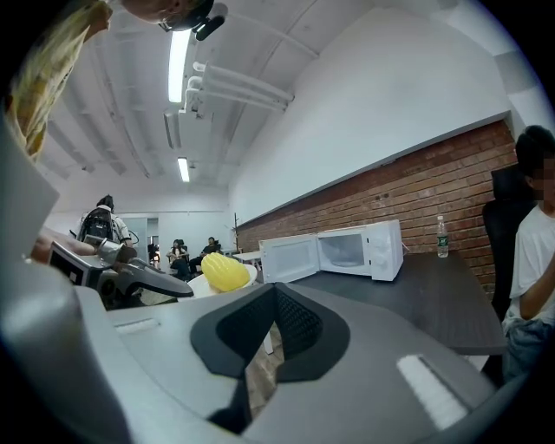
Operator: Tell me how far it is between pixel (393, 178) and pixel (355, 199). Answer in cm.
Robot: 34.6 centimetres.
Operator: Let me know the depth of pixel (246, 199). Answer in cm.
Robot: 285.5 centimetres.
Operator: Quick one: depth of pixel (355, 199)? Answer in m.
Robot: 1.016 metres.
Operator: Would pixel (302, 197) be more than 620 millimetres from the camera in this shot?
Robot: Yes.
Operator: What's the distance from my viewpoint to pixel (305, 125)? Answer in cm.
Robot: 126.3 centimetres.
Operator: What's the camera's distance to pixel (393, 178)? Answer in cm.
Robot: 74.2 centimetres.
